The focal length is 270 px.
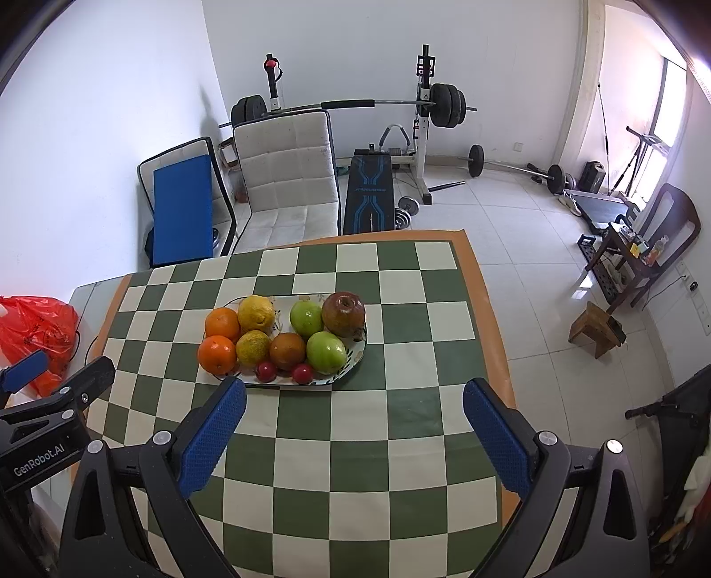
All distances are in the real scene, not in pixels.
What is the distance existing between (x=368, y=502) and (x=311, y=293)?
1.172 ft

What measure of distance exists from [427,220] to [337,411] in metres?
1.565

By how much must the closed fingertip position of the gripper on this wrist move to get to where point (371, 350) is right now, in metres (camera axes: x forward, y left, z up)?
(0.292, -0.028, -0.038)

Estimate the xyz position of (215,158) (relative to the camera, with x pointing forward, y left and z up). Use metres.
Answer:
(0.927, 0.576, 0.598)

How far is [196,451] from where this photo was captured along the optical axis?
68mm

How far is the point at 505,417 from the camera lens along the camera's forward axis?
81 mm

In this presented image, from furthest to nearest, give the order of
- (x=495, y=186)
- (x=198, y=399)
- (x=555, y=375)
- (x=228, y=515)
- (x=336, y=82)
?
(x=495, y=186), (x=336, y=82), (x=555, y=375), (x=198, y=399), (x=228, y=515)

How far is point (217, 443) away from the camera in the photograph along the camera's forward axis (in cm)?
8.3

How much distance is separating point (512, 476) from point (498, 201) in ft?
7.296

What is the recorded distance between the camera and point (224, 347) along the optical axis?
1.197 ft

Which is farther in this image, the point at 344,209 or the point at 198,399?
the point at 344,209

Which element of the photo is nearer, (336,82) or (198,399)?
(198,399)

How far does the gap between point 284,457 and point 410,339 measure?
26.4cm

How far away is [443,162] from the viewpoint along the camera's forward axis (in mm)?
2110

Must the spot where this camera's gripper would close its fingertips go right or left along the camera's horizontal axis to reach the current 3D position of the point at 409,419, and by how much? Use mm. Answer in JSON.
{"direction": "right", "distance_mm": 79}

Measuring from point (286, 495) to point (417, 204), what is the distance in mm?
1668

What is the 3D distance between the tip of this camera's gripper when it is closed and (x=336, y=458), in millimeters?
270

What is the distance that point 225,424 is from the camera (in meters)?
0.093

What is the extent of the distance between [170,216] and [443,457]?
3.947 feet

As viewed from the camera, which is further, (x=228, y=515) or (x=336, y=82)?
(x=336, y=82)

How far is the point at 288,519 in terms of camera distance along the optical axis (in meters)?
0.279

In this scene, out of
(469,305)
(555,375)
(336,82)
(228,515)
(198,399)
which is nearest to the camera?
(228,515)

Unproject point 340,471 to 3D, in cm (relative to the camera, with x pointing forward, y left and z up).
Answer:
(32.0, 1.7, -23.0)

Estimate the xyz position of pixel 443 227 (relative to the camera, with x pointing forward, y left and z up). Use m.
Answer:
(1.635, -0.574, 0.472)

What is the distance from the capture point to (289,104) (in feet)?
5.269

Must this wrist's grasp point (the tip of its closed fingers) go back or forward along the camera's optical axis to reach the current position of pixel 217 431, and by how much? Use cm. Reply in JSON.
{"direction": "back", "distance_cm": 4.5}

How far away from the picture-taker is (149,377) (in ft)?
1.324
